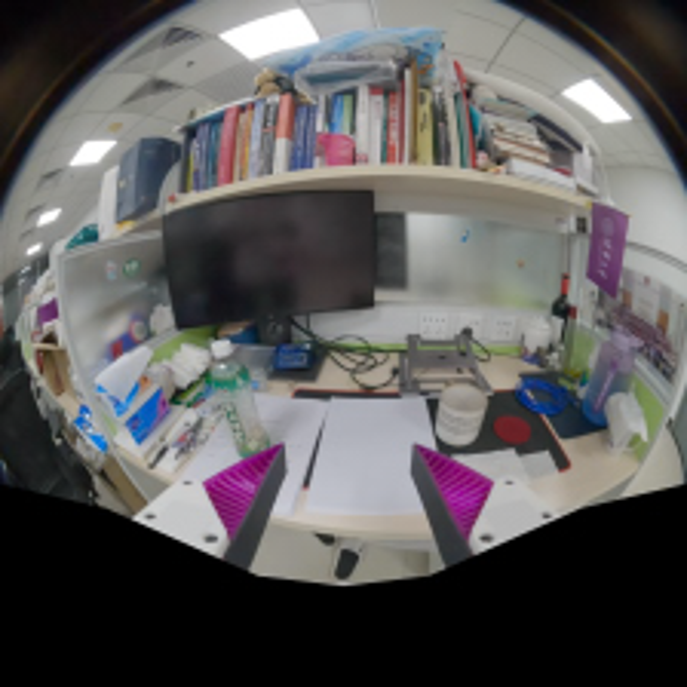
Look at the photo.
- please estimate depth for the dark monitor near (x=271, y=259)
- 62.6 centimetres.
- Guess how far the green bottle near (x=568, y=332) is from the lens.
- 56.5 centimetres.
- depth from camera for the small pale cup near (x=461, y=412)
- 39.3 centimetres.
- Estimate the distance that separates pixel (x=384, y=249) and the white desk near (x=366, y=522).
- 66.4 centimetres.
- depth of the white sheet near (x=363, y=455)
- 42.6 centimetres.
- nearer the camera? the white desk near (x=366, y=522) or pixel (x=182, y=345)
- The white desk near (x=366, y=522).
